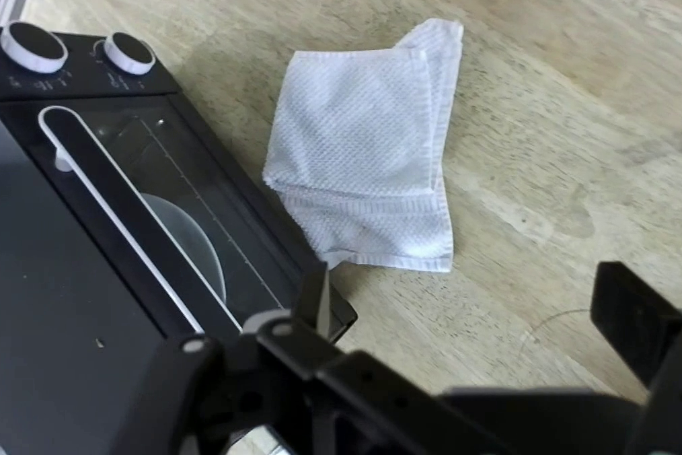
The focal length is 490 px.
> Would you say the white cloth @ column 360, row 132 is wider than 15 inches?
No.
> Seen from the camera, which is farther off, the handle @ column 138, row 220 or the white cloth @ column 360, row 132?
white cloth
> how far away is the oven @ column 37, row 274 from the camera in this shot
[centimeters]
34.2
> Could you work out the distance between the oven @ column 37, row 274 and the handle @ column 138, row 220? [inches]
3.9
